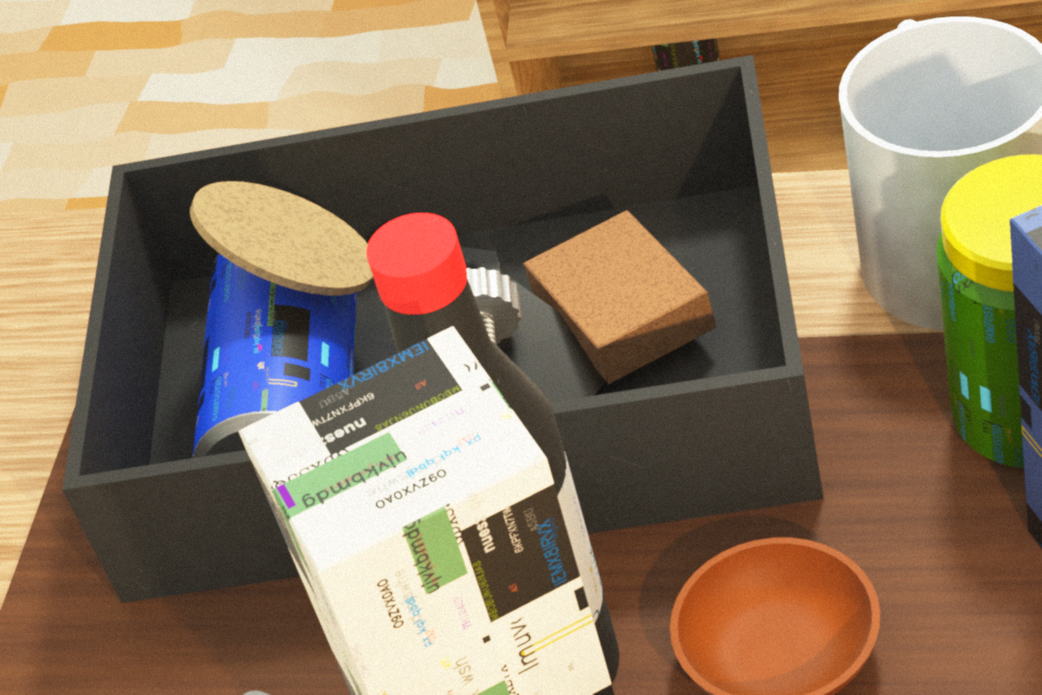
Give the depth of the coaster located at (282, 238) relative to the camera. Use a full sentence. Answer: From the lens, the coaster located at (282, 238) is about 98.1cm away.
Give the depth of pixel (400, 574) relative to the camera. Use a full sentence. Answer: From the lens, pixel (400, 574) is about 65.9cm away.
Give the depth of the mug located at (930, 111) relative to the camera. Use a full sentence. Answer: From the lens, the mug located at (930, 111) is about 100.0cm away.
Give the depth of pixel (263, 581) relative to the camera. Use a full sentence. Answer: From the lens, pixel (263, 581) is about 95.3cm away.
